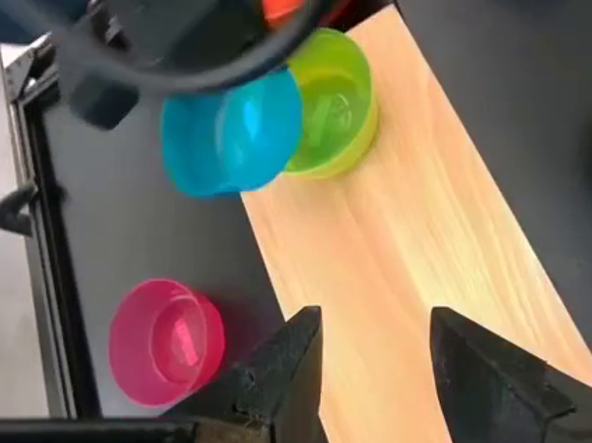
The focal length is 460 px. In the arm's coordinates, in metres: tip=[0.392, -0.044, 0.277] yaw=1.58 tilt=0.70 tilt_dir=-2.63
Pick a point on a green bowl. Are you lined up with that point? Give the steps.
Green bowl: pixel (329, 102)
Spot straight below the gripper: (481, 350)
Error right in the image ≈ -0.104 m
Error up in the image ≈ 0.209 m
Image right, in the arm's axes = (cos(yaw), sin(yaw)) = (cos(1.58), sin(1.58)) = (-0.009, 1.000)
Image up, in the arm's axes = (-sin(yaw), cos(yaw)) = (-1.000, -0.009)
Move = error right × image right + error up × image up = -0.104 × (-0.009, 1.000) + 0.209 × (-1.000, -0.009) = (-0.208, -0.106) m
Goal = tip + move = (0.392, -0.044) + (-0.208, -0.106) = (0.184, -0.150) m
Distance to move = √((-0.208)² + (-0.106)²) = 0.233 m
Lined up (within 0.02 m)? 0.233 ≥ 0.02, so no
